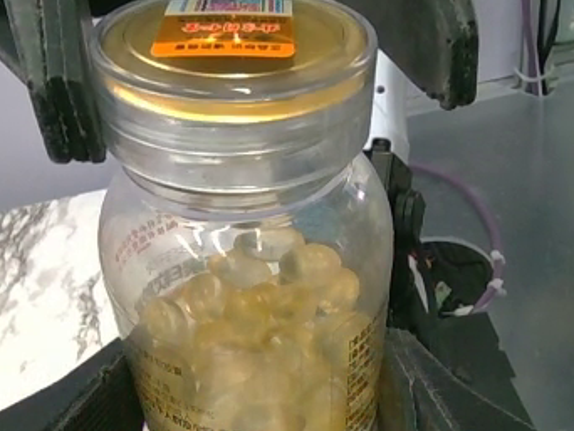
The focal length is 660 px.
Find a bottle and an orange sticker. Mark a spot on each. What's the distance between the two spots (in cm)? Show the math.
Bottle: pixel (245, 225), depth ≈ 9.2 cm
Orange sticker: pixel (230, 24), depth ≈ 8.9 cm
Offset across the image ≈ 2.7 cm
Depth offset = 9.2 - 8.9 = 0.3 cm
Straight-line distance = √(offset across the image² + depth offset²) = √(2.7² + 0.3²) = 2.7 cm
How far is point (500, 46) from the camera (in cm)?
73.7
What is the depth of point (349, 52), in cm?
8.6
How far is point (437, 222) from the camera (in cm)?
61.2
